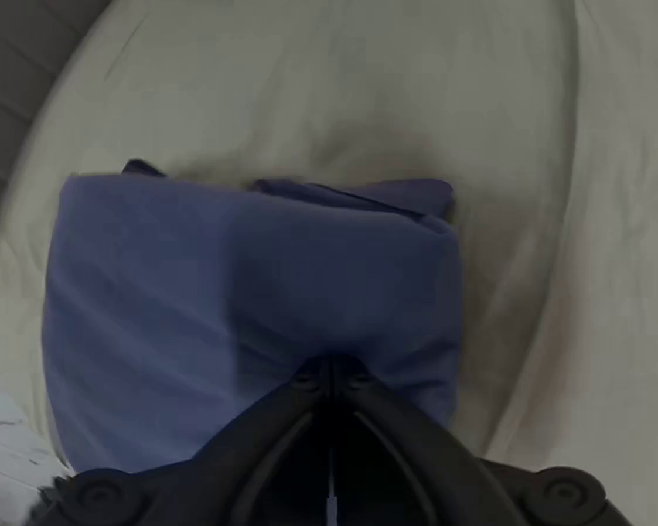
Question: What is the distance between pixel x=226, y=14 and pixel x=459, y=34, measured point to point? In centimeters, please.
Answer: 17.9 centimetres

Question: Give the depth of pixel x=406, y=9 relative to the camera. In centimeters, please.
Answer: 12.8 centimetres

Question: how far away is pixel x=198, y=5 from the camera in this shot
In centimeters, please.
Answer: 22.1 centimetres

